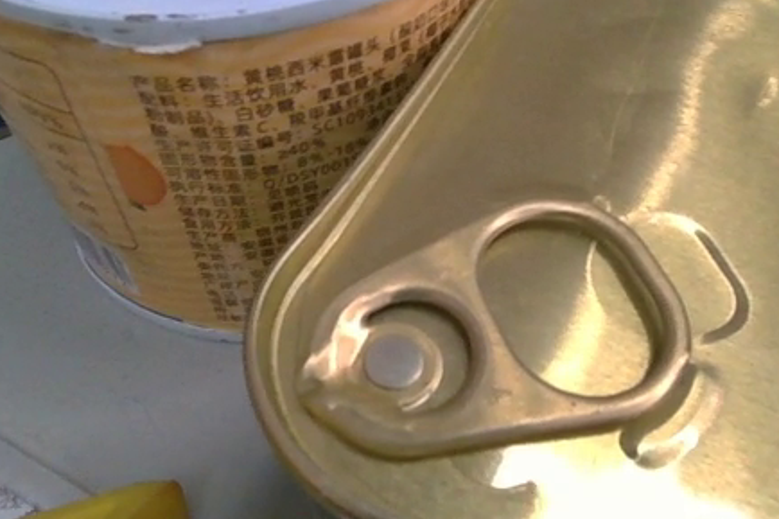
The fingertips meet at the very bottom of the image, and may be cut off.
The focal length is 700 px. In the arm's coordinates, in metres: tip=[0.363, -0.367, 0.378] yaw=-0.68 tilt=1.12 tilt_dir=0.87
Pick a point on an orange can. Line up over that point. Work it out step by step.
Orange can: at (192, 56)
Where the gripper would land: (444, 510)
Error right in the image: about -0.026 m
Error up in the image: about 0.028 m
Image right, in the arm's axes = (cos(yaw), sin(yaw)) = (cos(-0.68), sin(-0.68)) = (0.778, -0.629)
Image up, in the arm's axes = (-sin(yaw), cos(yaw)) = (0.629, 0.778)
Move = error right * image right + error up * image up = -0.026 * (0.778, -0.629) + 0.028 * (0.629, 0.778) = (-0.003, 0.038) m
Target = tip + move = (0.363, -0.367) + (-0.003, 0.038) = (0.360, -0.329) m
Distance to move = sqrt((-0.003)^2 + 0.038^2) = 0.038 m
Lined up already (within 0.02 m)? 0.038 >= 0.02, so no
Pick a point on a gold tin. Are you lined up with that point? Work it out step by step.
Gold tin: at (605, 307)
Where the gripper would land: (444, 510)
Error right in the image: about 0.014 m
Error up in the image: about 0.005 m
Image right, in the arm's axes = (cos(yaw), sin(yaw)) = (cos(-0.68), sin(-0.68)) = (0.778, -0.629)
Image up, in the arm's axes = (-sin(yaw), cos(yaw)) = (0.629, 0.778)
Move = error right * image right + error up * image up = 0.014 * (0.778, -0.629) + 0.005 * (0.629, 0.778) = (0.014, -0.005) m
Target = tip + move = (0.363, -0.367) + (0.014, -0.005) = (0.377, -0.372) m
Distance to move = sqrt(0.014^2 + (-0.005)^2) = 0.015 m
Lined up (within 0.02 m)? 0.015 < 0.02, so yes
